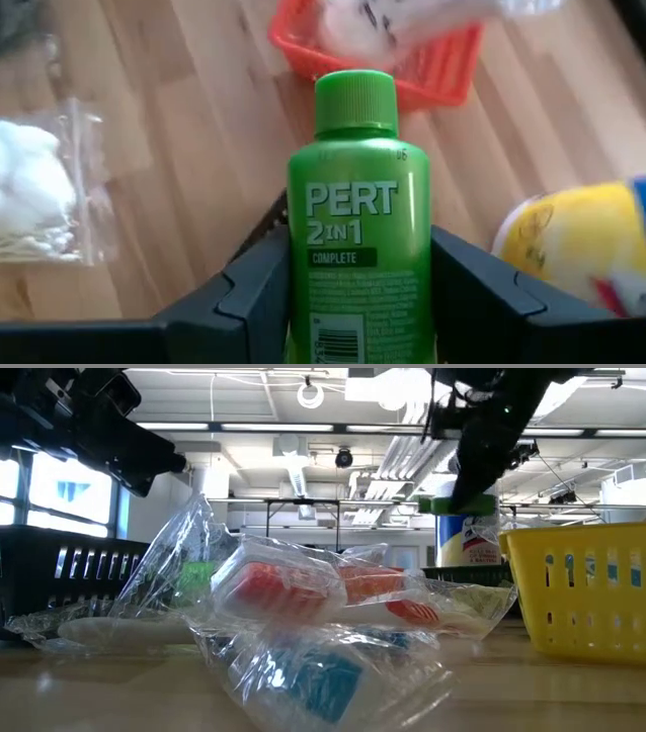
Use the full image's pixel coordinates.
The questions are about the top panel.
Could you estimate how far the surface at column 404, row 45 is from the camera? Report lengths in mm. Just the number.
233

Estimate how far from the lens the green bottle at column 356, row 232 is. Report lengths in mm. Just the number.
81

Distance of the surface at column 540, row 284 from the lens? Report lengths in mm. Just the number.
69

